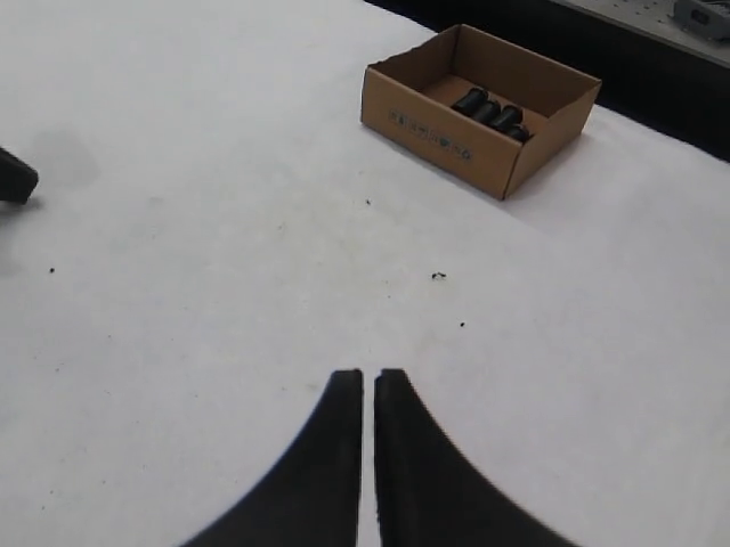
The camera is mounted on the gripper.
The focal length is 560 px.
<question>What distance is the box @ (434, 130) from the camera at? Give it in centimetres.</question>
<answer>45.4 centimeters</answer>
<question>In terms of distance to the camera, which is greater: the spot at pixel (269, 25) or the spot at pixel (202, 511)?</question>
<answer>the spot at pixel (269, 25)</answer>
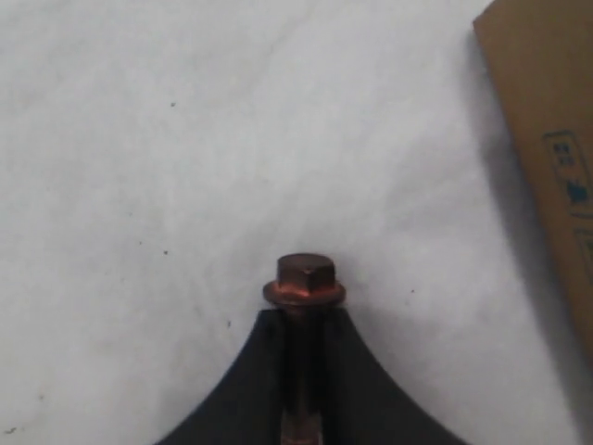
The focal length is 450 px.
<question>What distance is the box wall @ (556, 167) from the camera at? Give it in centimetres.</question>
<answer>10.2 centimeters</answer>
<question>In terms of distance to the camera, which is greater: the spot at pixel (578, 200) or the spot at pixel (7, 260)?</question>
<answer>the spot at pixel (7, 260)</answer>
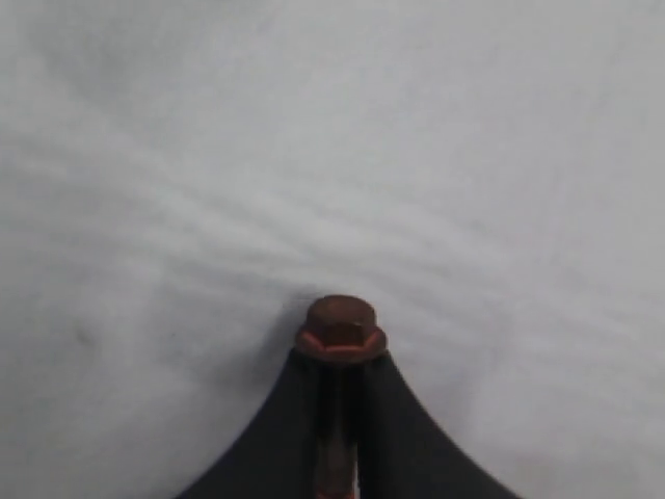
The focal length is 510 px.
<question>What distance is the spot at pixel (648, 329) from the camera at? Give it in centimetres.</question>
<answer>16.1 centimeters</answer>
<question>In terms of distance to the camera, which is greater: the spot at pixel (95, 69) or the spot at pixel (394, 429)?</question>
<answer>the spot at pixel (95, 69)</answer>
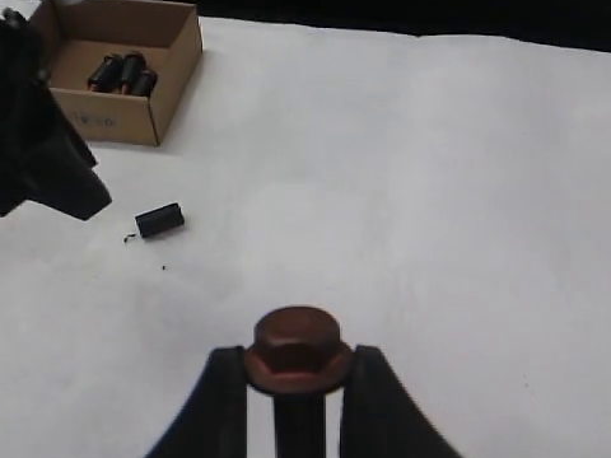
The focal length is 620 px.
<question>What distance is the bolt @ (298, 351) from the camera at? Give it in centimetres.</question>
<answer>10.5 centimeters</answer>
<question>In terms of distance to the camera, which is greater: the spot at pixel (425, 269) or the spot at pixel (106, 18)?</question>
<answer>the spot at pixel (106, 18)</answer>
